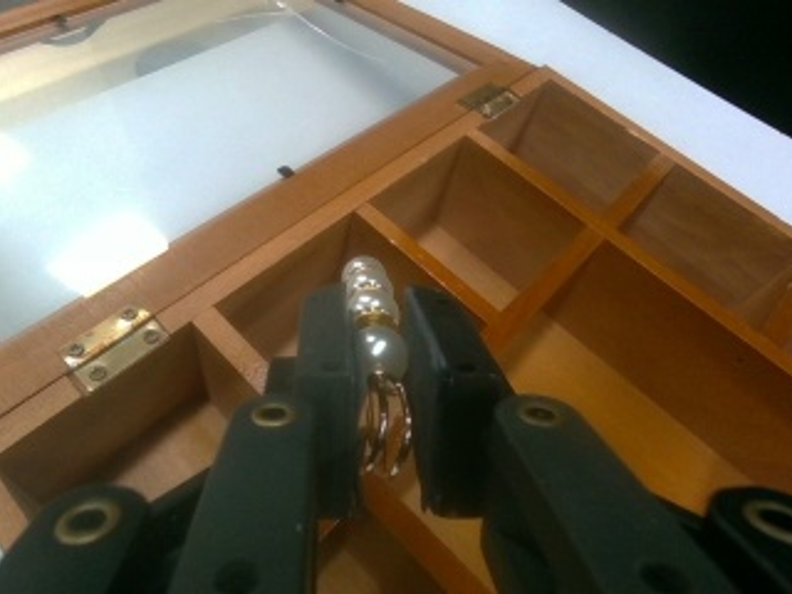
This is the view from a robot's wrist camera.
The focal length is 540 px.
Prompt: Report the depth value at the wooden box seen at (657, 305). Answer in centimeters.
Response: It's about 18.6 centimeters away.

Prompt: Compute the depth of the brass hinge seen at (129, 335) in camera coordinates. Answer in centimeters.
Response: 14.1 centimeters from the camera.

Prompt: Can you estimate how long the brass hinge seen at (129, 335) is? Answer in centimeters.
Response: It's about 2.4 centimeters long.

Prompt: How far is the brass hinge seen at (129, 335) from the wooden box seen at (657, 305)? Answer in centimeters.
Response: It's about 17.3 centimeters.

